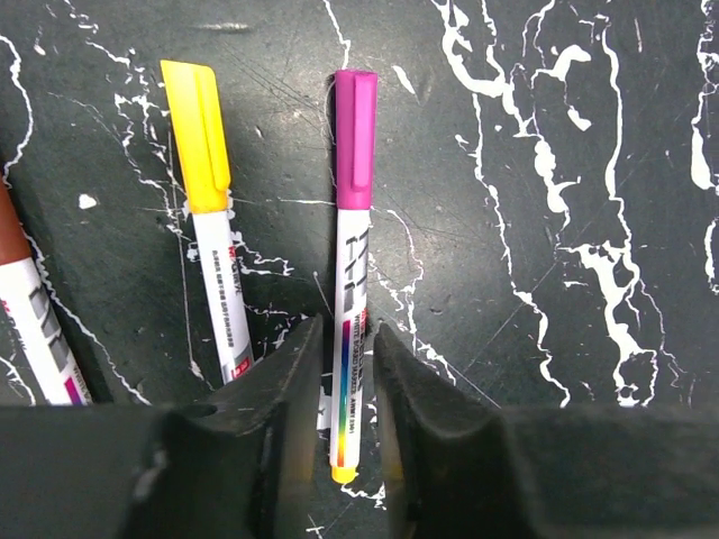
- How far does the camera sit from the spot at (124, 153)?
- 0.124 m
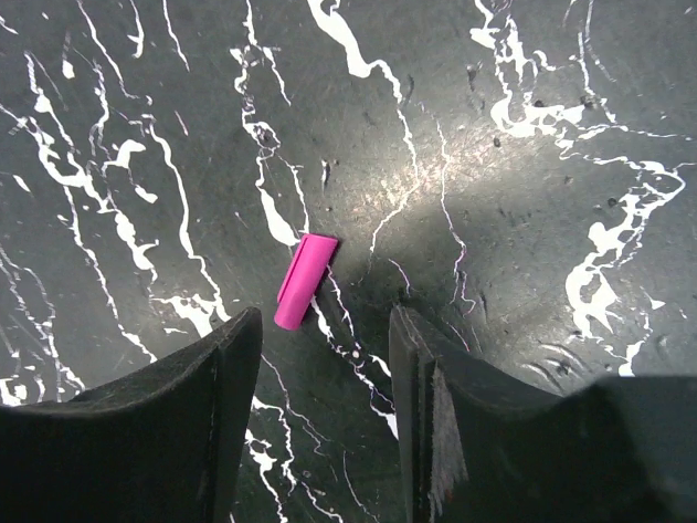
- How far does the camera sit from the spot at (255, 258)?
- 0.187 m
